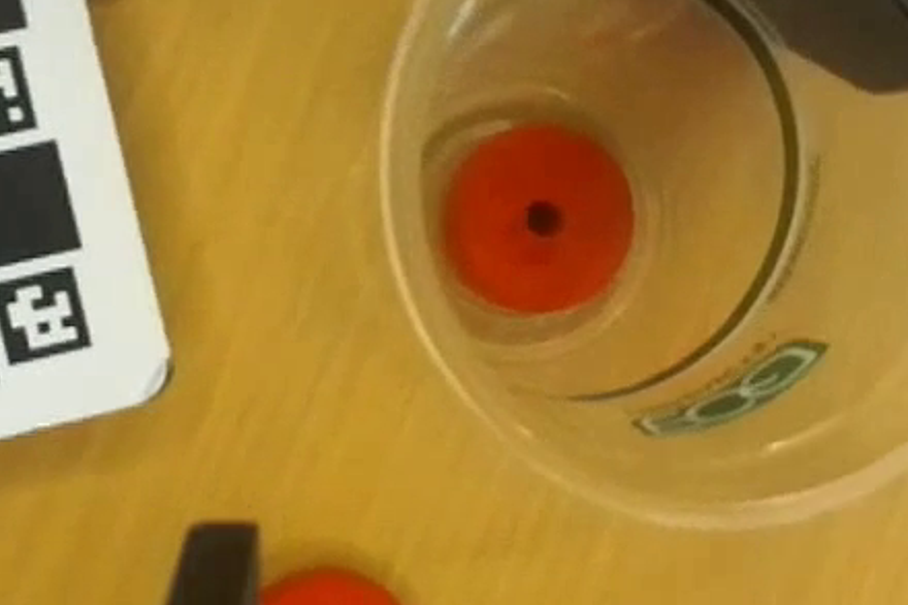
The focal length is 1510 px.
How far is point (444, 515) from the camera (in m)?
0.304
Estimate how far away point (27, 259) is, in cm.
26.9
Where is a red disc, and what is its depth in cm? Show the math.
Pixel: (539, 201)
Edge pixels: (539, 124), (539, 312)
Span in the image = 312 - 124 = 188 px
Actual span: about 3.7 cm
Depth = focal length * actual span / span in the image = 1510 * 3.7 / 188 = 29.7 cm
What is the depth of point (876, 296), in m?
0.230
